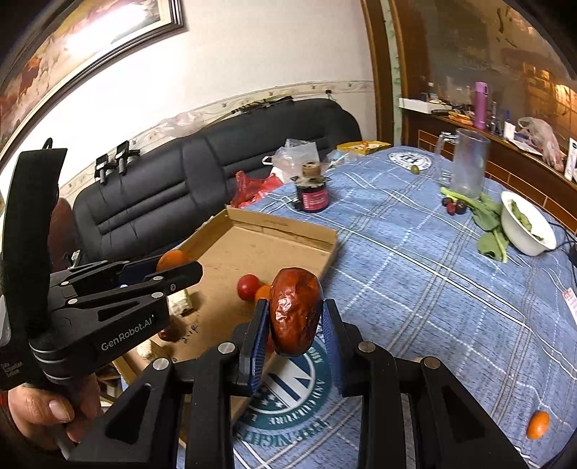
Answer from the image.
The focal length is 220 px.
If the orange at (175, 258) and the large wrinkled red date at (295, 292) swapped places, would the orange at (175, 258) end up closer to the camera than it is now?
yes
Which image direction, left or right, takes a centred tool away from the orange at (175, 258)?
right
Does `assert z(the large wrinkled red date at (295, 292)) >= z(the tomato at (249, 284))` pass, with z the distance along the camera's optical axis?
no
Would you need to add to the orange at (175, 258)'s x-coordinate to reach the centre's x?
yes
